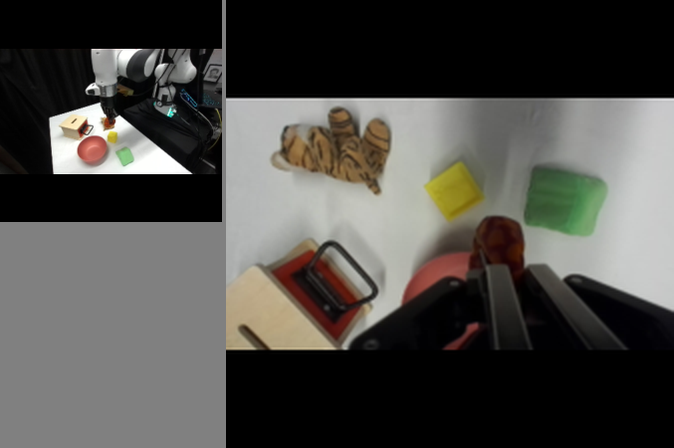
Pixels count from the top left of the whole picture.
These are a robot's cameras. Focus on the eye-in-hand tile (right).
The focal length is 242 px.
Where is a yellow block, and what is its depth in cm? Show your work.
Pixel: (455, 189)
Opposite edges: (437, 203), (473, 178)
Apparent size = √((473 − 437)² + (203 − 178)²) = 44 px
Physical size ≈ 5.4 cm
Distance = focal length × physical size ÷ apparent size = 242 × 5.4 ÷ 44 = 29.7 cm
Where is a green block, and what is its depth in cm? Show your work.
Pixel: (566, 200)
Opposite edges: (558, 230), (571, 171)
Apparent size = √((571 − 558)² + (230 − 171)²) = 60 px
Physical size ≈ 7.5 cm
Distance = focal length × physical size ÷ apparent size = 242 × 7.5 ÷ 60 = 30.2 cm
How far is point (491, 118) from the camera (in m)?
0.322
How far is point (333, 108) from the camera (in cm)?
29.7
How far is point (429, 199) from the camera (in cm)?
35.1
